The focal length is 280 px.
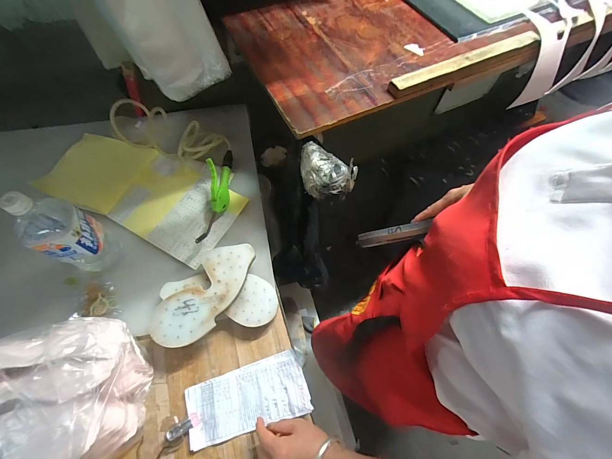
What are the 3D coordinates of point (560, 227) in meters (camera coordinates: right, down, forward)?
(0.176, -0.001, 0.196)

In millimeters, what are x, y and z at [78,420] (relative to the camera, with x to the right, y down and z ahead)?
(-298, 250, 370)

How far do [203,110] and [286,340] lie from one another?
0.621 meters

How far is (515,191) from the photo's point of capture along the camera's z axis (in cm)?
24.0

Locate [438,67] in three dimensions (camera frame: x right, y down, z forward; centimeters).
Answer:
(25.9, -31.6, 55.3)

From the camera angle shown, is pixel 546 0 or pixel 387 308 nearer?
pixel 387 308

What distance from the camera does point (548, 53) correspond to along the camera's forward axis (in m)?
0.630

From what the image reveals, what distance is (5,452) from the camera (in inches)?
14.07

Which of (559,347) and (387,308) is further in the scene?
(387,308)

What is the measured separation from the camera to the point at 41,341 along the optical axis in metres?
0.429

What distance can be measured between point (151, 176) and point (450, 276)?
66.0cm

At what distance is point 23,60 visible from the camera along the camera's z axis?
5.150ft

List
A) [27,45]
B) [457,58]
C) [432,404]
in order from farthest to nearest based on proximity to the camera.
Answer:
[27,45], [457,58], [432,404]

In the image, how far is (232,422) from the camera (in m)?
0.476

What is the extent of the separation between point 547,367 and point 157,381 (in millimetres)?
560

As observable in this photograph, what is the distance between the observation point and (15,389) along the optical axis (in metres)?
0.394

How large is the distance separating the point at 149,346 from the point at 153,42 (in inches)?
20.15

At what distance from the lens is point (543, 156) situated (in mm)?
236

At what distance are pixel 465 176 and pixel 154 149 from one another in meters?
1.428

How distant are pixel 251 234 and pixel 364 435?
0.909m

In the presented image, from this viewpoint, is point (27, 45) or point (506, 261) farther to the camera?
point (27, 45)

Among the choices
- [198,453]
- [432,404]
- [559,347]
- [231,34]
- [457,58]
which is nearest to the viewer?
[559,347]

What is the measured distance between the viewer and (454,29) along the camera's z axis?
64.2 centimetres
